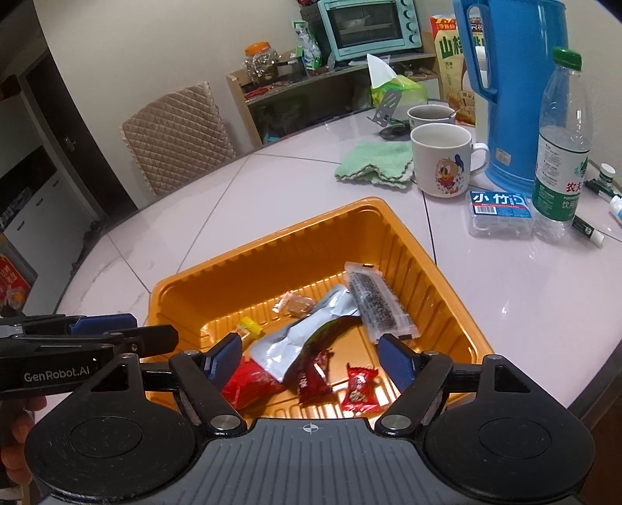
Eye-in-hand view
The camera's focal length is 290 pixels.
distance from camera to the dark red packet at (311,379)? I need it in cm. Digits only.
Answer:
23.8
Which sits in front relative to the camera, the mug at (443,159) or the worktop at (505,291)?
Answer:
worktop
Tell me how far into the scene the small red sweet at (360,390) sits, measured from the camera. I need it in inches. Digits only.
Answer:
8.6
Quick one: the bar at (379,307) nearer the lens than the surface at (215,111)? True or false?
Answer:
True.
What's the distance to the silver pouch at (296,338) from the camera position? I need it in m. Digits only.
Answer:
0.257
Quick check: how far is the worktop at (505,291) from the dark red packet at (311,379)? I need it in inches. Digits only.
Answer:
8.5
